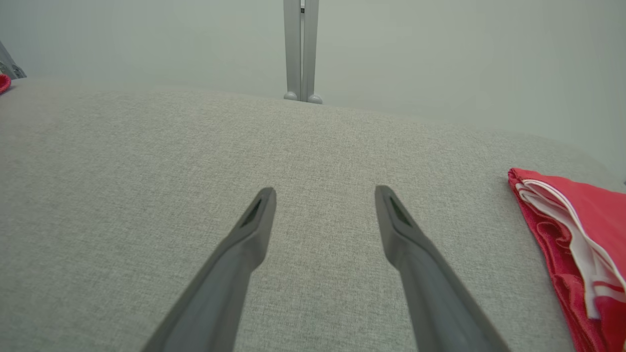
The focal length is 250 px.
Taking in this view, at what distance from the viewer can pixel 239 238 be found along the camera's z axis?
80 mm

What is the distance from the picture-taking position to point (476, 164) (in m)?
0.284

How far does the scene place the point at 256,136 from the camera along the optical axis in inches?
11.52

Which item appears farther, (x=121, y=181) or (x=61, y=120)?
(x=61, y=120)

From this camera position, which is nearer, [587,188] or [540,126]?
[587,188]

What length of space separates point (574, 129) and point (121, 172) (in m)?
0.912

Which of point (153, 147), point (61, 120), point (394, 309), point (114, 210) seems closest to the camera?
point (394, 309)

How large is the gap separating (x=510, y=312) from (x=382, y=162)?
165mm

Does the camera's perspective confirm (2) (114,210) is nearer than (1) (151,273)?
No

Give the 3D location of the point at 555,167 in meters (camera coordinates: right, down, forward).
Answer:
(0.307, -0.011, 0.298)

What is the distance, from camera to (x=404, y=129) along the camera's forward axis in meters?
0.338

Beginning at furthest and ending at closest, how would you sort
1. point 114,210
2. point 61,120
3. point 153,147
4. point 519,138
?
point 519,138 → point 61,120 → point 153,147 → point 114,210

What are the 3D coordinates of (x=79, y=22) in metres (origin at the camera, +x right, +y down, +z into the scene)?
(-0.651, -0.428, 0.649)

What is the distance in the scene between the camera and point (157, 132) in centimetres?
28.7

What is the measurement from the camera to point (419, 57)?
1.813 feet

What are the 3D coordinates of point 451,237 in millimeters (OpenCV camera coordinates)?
(118, 52, 207)

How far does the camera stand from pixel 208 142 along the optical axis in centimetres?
27.8

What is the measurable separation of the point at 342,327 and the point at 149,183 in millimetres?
207

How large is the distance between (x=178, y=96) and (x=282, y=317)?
13.65 inches

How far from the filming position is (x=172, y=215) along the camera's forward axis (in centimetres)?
20.6

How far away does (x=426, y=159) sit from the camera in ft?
0.924

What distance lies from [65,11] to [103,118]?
25.66 inches

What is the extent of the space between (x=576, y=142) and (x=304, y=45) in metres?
0.735
